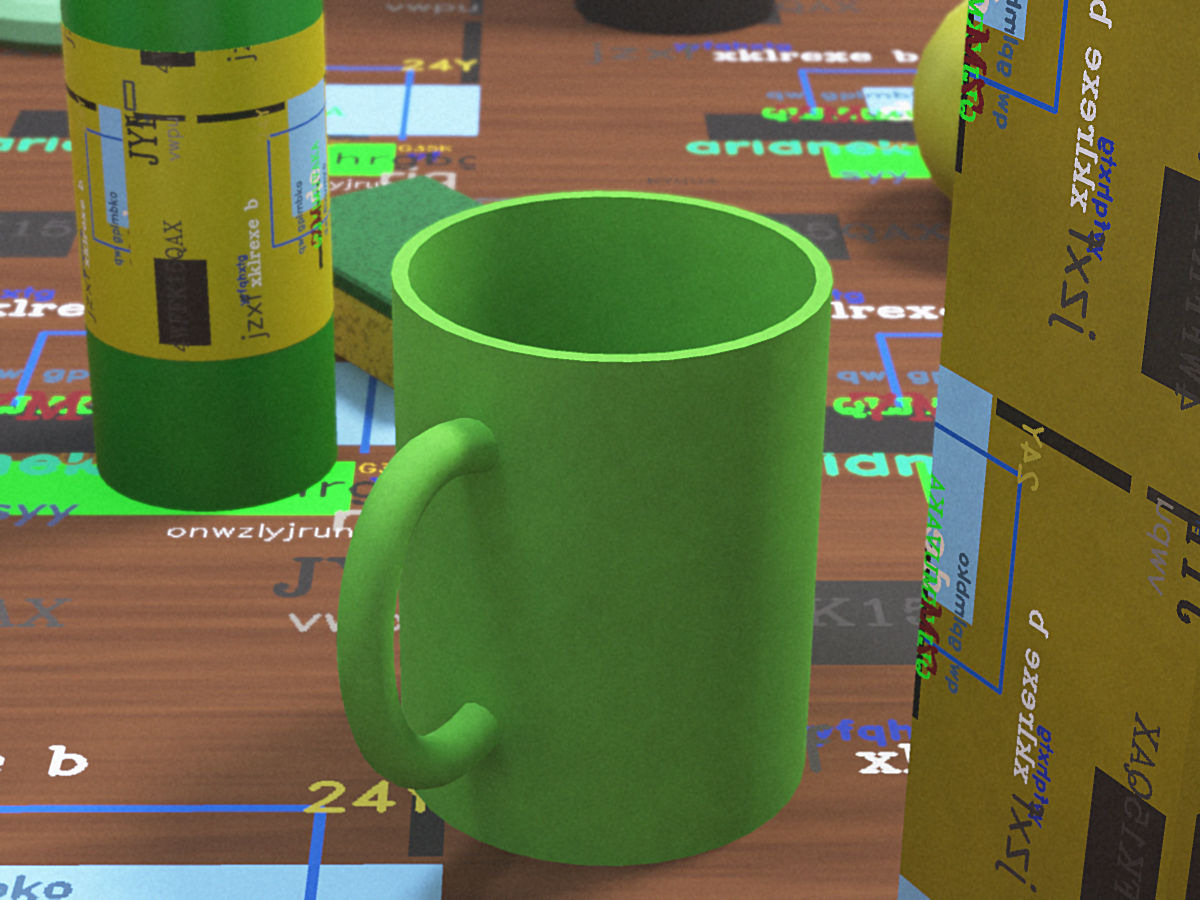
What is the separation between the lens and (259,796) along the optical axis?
1.730 ft

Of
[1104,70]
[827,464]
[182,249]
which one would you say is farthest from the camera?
[827,464]

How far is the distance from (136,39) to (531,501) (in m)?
0.173

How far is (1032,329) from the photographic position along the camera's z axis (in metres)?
0.414

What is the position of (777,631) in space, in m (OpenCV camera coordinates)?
(0.034, 0.035, 0.503)

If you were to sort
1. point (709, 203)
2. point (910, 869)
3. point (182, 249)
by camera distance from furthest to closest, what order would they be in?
point (182, 249)
point (709, 203)
point (910, 869)

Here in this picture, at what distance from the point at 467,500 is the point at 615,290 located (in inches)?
3.01

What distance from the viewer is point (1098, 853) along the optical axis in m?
0.430

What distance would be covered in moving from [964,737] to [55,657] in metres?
0.217

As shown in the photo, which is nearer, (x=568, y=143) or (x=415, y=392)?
(x=415, y=392)

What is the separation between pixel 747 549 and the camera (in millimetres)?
487

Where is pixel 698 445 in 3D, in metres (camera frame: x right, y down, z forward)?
(0.018, -0.001, 0.471)

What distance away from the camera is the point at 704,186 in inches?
32.94

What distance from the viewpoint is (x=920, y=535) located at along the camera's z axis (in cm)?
63.0

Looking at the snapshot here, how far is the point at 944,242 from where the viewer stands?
0.797 m

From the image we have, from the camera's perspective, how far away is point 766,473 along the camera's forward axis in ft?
1.584

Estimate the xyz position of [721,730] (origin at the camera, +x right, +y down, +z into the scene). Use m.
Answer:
(0.023, 0.053, 0.502)

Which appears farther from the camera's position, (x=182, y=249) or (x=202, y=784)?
(x=182, y=249)

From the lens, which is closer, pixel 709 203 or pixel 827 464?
pixel 709 203

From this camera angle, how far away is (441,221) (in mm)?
518

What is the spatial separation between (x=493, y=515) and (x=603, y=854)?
74mm

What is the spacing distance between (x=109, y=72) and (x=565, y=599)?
18.7 cm
